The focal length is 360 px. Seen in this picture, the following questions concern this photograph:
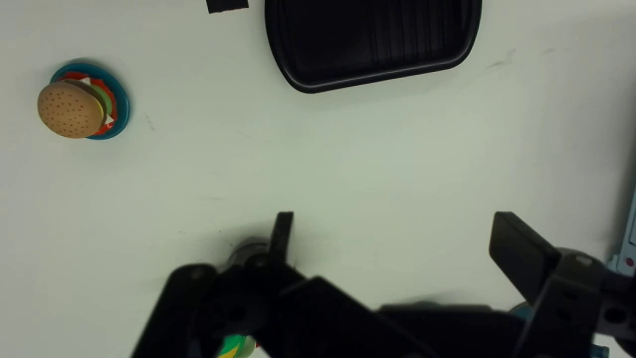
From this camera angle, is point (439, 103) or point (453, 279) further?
point (453, 279)

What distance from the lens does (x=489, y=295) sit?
2.017ft

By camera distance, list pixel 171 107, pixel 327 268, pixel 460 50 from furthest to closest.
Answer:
pixel 327 268 → pixel 171 107 → pixel 460 50

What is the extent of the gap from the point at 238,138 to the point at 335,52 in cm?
17.4

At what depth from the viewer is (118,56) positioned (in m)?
0.460

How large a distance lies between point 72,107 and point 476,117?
1.662 feet

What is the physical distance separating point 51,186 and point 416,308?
0.583 meters

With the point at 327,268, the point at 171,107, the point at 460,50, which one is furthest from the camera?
the point at 327,268

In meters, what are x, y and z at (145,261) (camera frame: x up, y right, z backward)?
(-0.126, -0.269, -0.562)

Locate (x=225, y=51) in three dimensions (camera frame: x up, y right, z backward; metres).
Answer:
(0.163, -0.120, -0.464)

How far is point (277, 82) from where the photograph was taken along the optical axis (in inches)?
18.87

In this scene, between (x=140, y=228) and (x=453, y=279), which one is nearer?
(x=140, y=228)

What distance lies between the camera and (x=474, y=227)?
0.568m

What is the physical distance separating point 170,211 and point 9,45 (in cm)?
27.9

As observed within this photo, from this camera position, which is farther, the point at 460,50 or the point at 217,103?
the point at 217,103

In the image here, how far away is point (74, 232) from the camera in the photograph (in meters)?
0.542

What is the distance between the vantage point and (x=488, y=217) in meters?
0.563

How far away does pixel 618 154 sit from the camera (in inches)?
21.12

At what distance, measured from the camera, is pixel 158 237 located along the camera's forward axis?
54.9cm

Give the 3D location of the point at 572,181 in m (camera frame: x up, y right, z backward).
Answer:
(-0.003, 0.380, -0.549)

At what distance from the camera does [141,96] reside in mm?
478

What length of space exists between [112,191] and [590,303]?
565 millimetres

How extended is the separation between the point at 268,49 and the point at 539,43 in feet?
1.155
